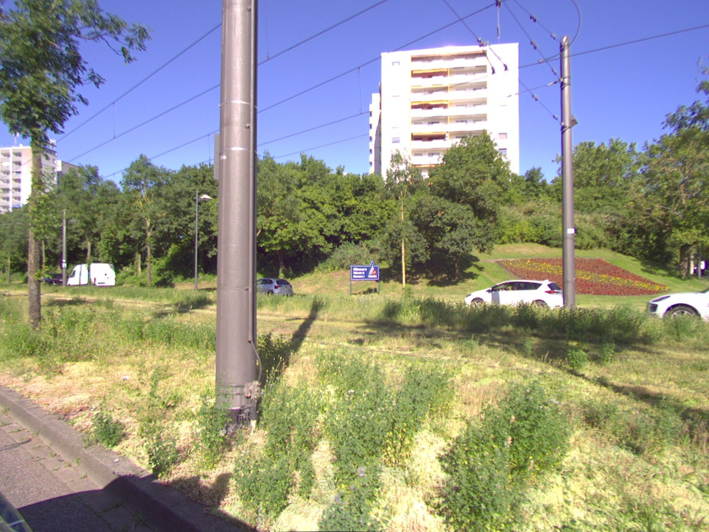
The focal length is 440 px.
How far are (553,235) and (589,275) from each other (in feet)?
23.4

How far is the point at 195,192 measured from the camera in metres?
42.4

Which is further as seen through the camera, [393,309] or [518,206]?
[518,206]

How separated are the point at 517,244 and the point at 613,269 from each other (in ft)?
25.6

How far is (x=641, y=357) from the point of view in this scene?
709 cm

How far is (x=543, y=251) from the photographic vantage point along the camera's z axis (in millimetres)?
38568

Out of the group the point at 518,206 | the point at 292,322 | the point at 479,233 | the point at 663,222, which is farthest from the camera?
the point at 518,206

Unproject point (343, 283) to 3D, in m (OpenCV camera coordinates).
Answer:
(-0.91, 1.43, 36.07)

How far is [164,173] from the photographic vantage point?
28.6 metres

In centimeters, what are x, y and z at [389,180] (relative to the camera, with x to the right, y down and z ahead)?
(124, -301, 1617)

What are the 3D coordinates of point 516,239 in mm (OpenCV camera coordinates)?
(14253, -2268, 39801)

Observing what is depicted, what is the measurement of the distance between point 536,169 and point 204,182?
3555cm

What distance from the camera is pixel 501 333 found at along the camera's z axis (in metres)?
10.0

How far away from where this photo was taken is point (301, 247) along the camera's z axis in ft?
120

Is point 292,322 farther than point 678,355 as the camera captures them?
Yes

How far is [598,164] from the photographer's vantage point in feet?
195

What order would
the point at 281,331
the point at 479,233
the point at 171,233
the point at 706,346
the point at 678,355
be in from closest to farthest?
the point at 678,355 < the point at 706,346 < the point at 281,331 < the point at 479,233 < the point at 171,233

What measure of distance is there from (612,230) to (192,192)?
38.7m

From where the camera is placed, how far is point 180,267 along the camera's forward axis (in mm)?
53091

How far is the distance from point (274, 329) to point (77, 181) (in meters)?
32.1

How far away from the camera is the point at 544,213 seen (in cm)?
4202

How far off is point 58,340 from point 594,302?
35.4 feet

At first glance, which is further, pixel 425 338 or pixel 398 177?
pixel 398 177
